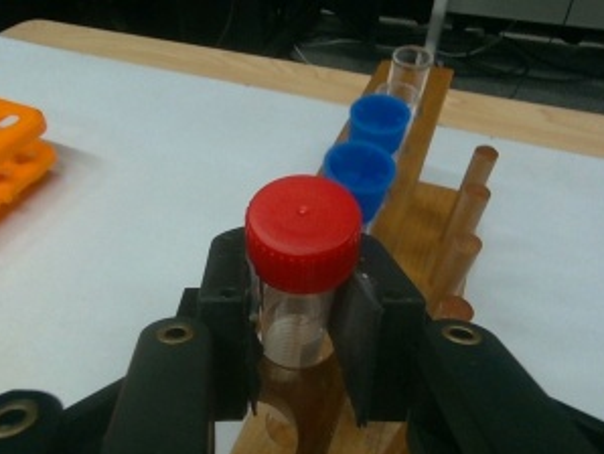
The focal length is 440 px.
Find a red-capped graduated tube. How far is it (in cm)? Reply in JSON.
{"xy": [305, 209], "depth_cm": 8.0}
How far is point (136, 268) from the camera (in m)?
0.250
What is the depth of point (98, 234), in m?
0.272
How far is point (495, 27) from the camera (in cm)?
176.6
